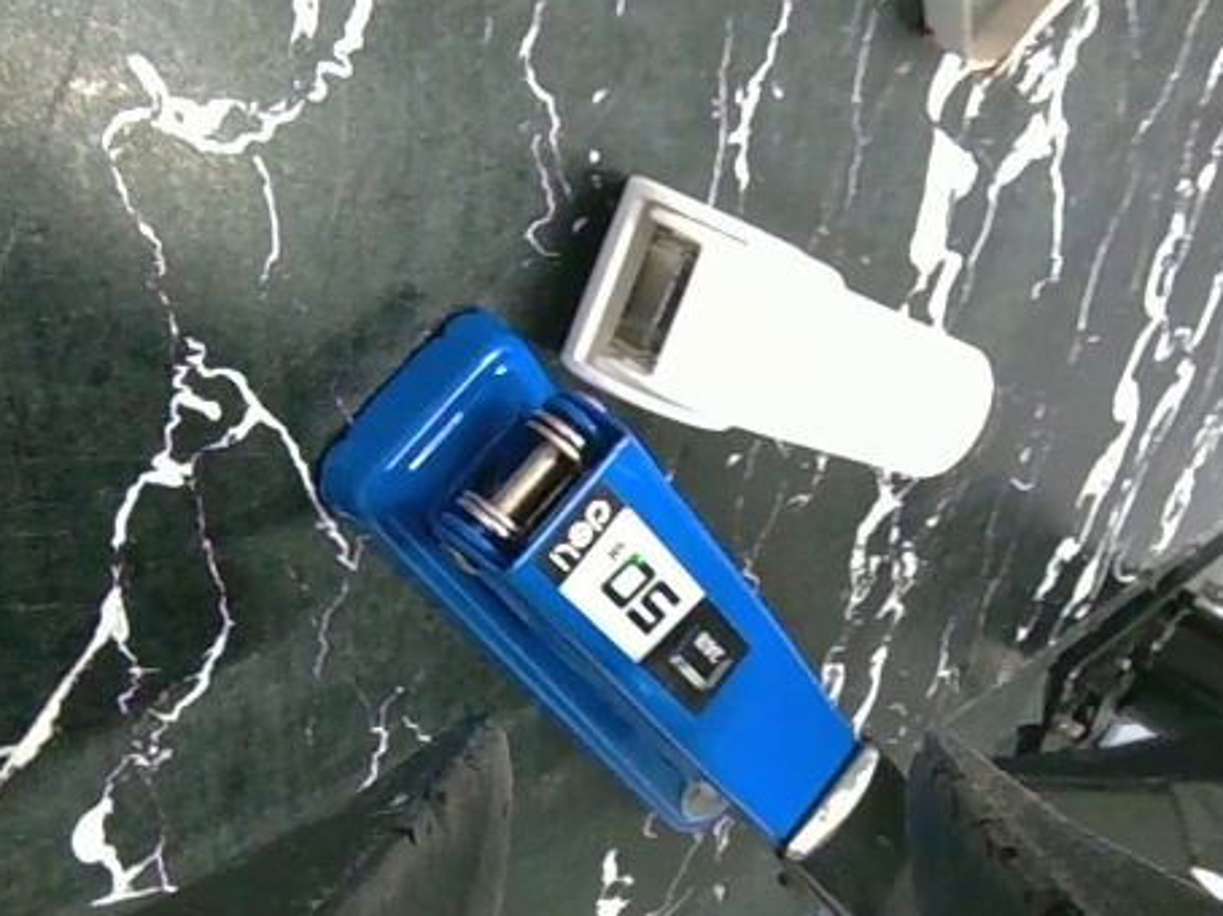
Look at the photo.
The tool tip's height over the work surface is 5 centimeters.
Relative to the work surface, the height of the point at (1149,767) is 8 centimeters.
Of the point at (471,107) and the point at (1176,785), the point at (1176,785) is higher.
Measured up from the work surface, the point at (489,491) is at 2 centimeters.
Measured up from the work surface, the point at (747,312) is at 3 centimeters.
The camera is 12 centimeters above the work surface.
